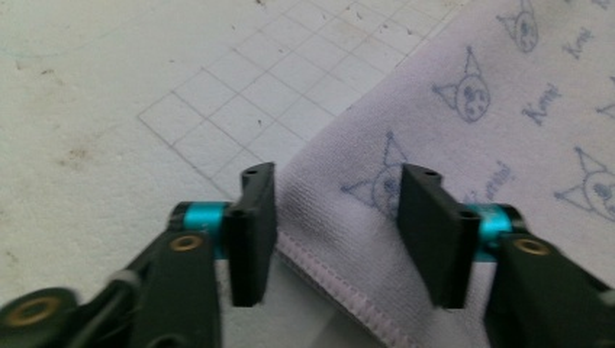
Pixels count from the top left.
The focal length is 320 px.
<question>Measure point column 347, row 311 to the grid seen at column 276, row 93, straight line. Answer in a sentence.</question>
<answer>distance from point column 347, row 311 to the grid seen at column 276, row 93 is roughly 102 millimeters</answer>
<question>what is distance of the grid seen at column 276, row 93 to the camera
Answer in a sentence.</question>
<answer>Along the camera's viewing axis, the grid seen at column 276, row 93 is 150 millimeters out.</answer>
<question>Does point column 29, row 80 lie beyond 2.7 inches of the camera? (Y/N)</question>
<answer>Y</answer>
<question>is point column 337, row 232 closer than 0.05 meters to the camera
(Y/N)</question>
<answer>N</answer>
